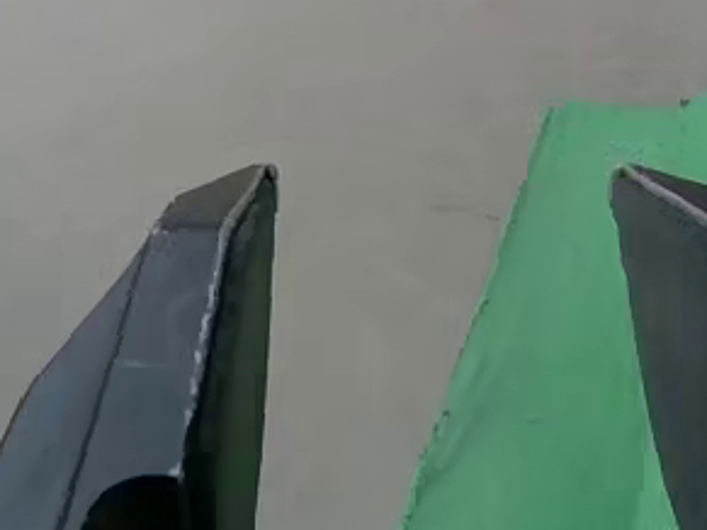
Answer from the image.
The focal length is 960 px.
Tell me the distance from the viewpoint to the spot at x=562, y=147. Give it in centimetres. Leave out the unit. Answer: 21.9
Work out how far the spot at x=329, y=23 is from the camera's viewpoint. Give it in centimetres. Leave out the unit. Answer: 23.2
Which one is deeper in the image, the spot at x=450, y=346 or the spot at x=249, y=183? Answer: spot at x=450, y=346
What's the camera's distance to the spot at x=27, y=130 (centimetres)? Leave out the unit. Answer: 19.5
